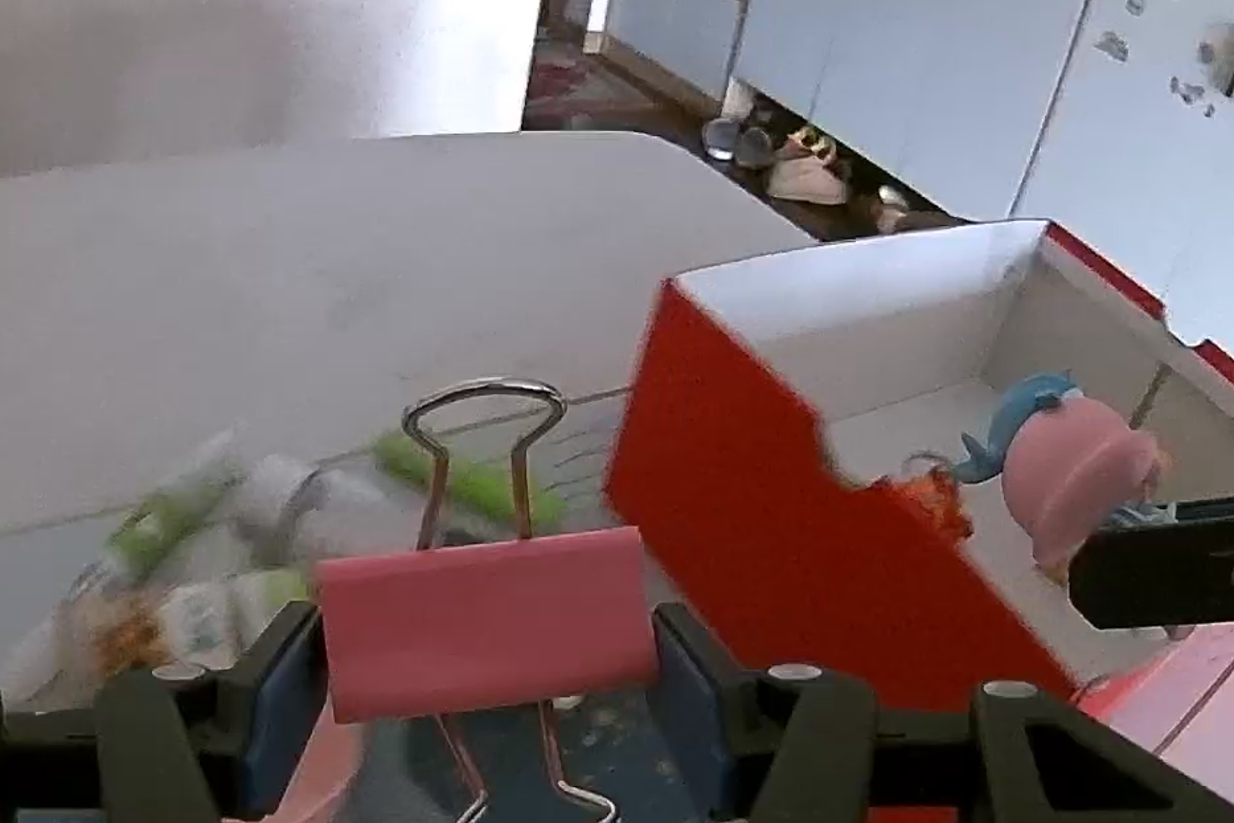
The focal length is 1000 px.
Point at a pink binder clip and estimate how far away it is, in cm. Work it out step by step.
Pixel: (529, 618)
Edges: (325, 641), (644, 600)
Span in pixels = √((644 - 325)² + (641 - 600)²) = 322 px
True span ≈ 4.4 cm
Distance from the camera = focal length × true span / span in pixels = 1000 × 4.4 / 322 = 13.7 cm
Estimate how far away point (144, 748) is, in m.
0.09
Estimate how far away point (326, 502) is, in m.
0.34
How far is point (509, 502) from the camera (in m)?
0.39
